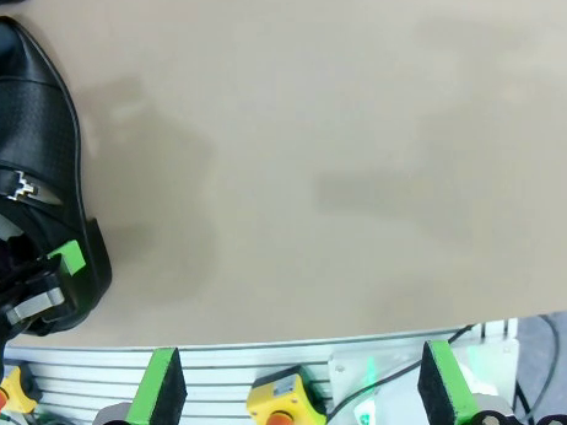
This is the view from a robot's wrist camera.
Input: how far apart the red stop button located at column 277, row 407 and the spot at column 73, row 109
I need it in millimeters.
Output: 399mm
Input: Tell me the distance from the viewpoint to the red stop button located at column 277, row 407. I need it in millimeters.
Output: 504mm
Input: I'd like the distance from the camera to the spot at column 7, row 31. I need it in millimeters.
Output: 302mm
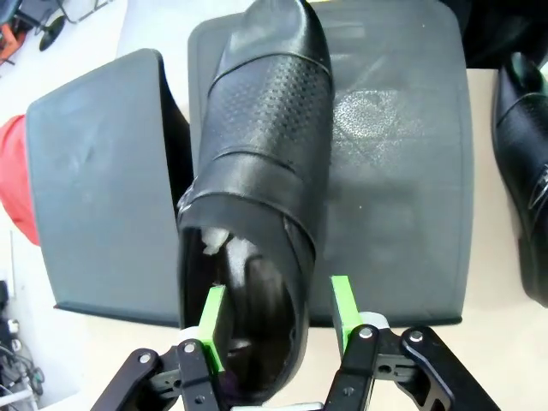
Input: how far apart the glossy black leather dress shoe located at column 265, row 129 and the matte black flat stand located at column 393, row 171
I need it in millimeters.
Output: 104mm
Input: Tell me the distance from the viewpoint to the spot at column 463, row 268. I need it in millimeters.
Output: 205mm
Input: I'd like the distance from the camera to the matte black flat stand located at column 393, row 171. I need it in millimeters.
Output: 206mm
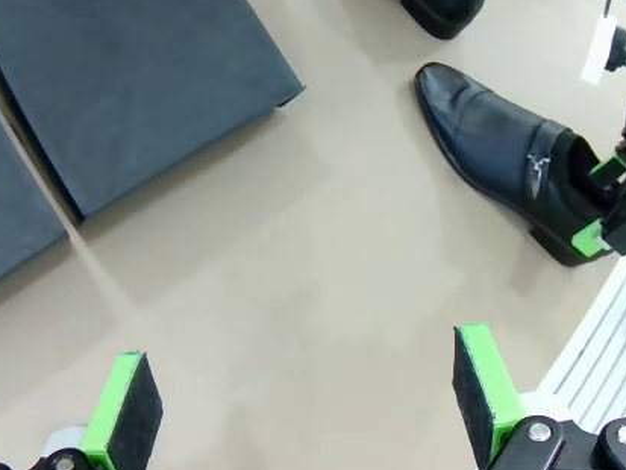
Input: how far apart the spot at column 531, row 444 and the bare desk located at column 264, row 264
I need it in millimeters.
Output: 370mm
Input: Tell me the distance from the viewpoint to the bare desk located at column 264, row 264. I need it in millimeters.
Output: 460mm
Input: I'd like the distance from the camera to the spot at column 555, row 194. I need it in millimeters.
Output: 490mm
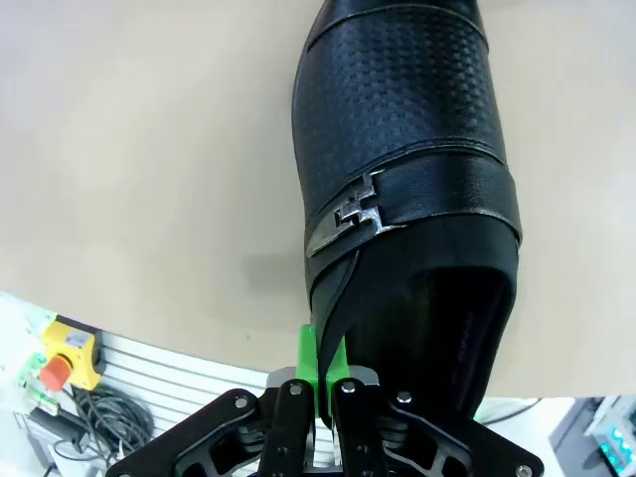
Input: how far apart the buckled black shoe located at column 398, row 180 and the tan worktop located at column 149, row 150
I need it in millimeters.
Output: 167mm
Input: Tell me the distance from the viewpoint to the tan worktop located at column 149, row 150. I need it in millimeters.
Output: 206mm
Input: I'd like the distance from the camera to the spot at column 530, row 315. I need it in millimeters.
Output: 252mm
